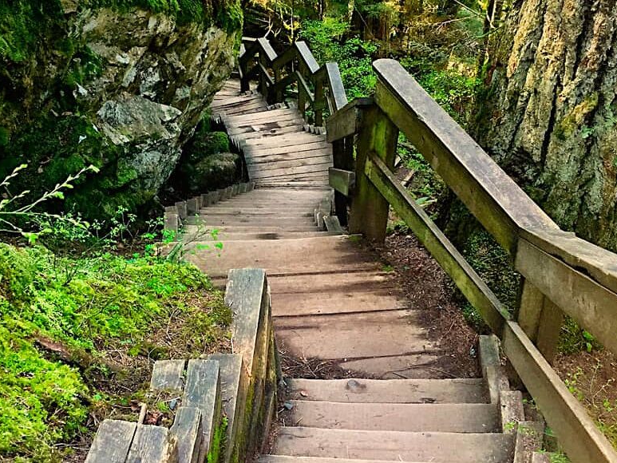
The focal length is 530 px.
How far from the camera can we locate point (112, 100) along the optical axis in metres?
4.78

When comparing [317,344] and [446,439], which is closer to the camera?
[446,439]

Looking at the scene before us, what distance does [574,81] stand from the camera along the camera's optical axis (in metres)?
2.46

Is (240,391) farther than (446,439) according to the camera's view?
No

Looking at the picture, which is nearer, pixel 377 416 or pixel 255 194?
pixel 377 416

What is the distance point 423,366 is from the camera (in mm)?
2831

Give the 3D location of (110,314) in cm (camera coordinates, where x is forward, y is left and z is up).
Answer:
(172, 65, -27)

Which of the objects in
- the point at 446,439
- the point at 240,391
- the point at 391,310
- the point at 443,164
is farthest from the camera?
the point at 391,310

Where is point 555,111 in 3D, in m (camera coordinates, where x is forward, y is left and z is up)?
(2.55, -1.20, 0.58)

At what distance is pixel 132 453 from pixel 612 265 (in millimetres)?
1275

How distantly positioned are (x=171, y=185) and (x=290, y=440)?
633 centimetres

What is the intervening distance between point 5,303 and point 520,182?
7.84 feet

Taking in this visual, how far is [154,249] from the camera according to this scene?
323cm

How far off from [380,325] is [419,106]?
128cm

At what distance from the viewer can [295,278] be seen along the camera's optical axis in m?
3.61

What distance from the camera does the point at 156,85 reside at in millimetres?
5360

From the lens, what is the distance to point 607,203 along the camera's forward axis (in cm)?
249

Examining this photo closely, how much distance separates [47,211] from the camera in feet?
13.3

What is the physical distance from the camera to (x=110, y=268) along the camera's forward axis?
2137 millimetres

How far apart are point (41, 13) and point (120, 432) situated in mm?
3400

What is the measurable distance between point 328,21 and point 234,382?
10838 millimetres

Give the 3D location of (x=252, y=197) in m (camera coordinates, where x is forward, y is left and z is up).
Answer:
(7.57, 0.80, 0.49)

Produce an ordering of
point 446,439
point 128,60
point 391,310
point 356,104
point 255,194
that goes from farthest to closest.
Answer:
point 255,194
point 128,60
point 356,104
point 391,310
point 446,439
